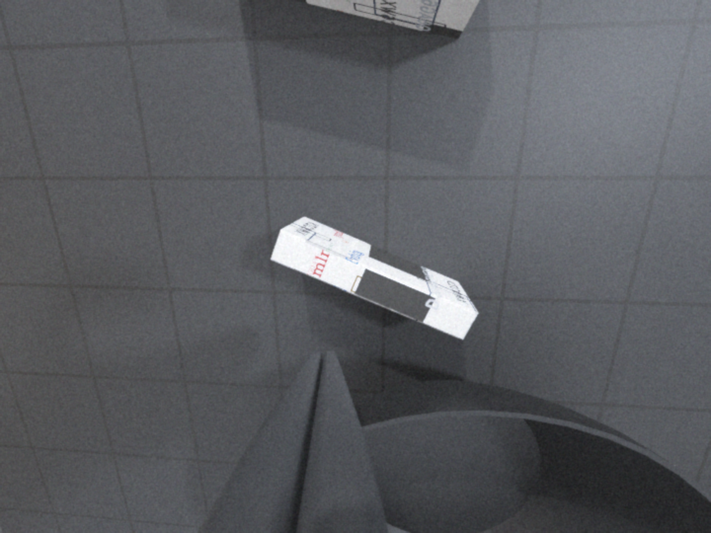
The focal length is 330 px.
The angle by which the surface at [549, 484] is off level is 54°.
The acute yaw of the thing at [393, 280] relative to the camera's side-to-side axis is 22°.
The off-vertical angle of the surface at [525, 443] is 90°.
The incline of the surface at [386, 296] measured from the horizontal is 0°.
